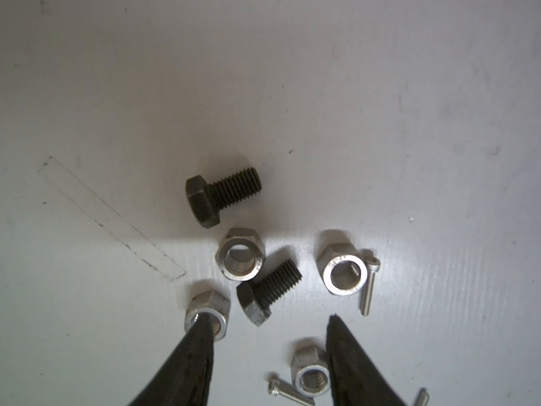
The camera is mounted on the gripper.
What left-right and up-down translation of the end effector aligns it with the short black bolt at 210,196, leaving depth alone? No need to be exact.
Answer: Left 0.03 m, up 0.04 m
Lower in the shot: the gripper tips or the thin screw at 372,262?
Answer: The gripper tips
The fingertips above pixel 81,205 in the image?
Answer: No
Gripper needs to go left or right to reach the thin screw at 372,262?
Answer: Right
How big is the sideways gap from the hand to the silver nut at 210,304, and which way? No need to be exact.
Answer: Left 0.03 m
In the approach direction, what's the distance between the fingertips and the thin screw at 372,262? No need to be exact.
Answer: Around 0.04 m
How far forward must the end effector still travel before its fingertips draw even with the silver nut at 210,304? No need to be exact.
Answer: Around 0.03 m
